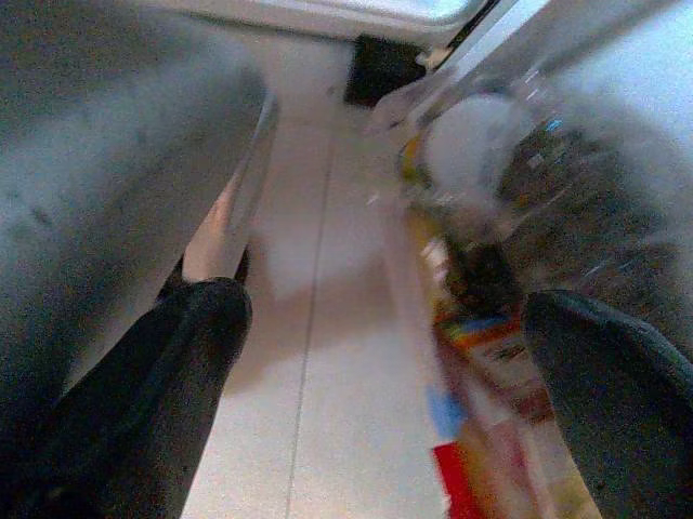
From where this photo was taken, how far away is the spot at pixel (x=167, y=330)?
(1) 39 millimetres (2) 241 millimetres (3) 71 millimetres (4) 131 millimetres
Answer: (3)
Depth estimate for the spot at pixel (x=102, y=202), please.
(1) 82 millimetres (2) 46 millimetres
Answer: (1)
Let me know the depth of the spot at pixel (x=290, y=411).
(1) 532 millimetres (2) 755 millimetres (3) 1072 millimetres
Answer: (1)
Find the distance between the spot at pixel (x=300, y=317) and the camera.
(1) 995 millimetres (2) 309 millimetres (3) 555 millimetres (4) 1785 millimetres
Answer: (3)
How far does the camera sit from the spot at pixel (x=348, y=45)?
(1) 1066 millimetres (2) 526 millimetres
Answer: (2)
